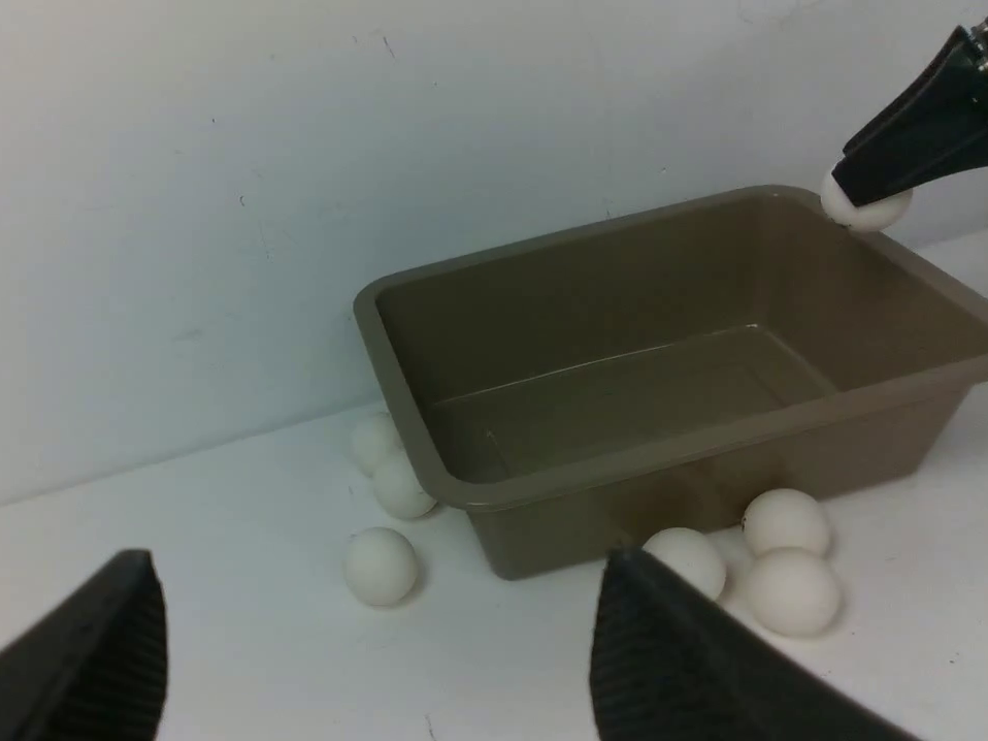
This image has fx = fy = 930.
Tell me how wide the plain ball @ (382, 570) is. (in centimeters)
Roughly 4.1cm.
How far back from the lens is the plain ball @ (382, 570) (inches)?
Roughly 20.0in.
